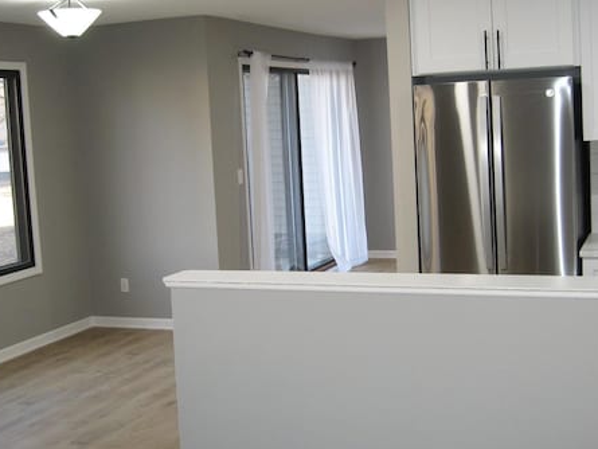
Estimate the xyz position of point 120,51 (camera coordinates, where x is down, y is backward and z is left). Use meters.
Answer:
(-1.30, -6.78, 1.35)

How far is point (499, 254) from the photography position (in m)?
4.46

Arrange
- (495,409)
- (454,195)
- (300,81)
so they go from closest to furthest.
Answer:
(495,409)
(454,195)
(300,81)

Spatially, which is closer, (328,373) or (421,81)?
(328,373)

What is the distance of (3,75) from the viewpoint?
6350 mm

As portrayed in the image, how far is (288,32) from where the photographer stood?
7872mm

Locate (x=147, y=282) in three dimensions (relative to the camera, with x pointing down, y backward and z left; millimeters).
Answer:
(450, -6941, 1169)

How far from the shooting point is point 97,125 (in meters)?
6.95

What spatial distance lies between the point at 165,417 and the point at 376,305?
2.52m

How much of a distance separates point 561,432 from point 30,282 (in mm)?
4854

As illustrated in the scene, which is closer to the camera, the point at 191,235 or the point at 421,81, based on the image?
the point at 421,81

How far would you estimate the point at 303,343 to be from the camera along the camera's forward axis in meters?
2.82

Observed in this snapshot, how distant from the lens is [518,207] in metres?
4.40

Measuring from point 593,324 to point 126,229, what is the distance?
4988 mm

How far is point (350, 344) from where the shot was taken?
2.76 metres

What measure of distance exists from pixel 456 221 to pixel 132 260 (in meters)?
3.24

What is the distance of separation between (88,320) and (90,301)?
0.15 meters

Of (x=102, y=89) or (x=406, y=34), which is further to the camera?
(x=102, y=89)

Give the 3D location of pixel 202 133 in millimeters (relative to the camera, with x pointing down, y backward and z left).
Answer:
(-667, -6603, 711)

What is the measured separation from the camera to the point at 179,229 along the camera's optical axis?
6757 mm

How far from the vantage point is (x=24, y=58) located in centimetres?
650

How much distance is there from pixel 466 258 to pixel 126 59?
11.2 ft

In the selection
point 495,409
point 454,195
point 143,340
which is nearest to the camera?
point 495,409
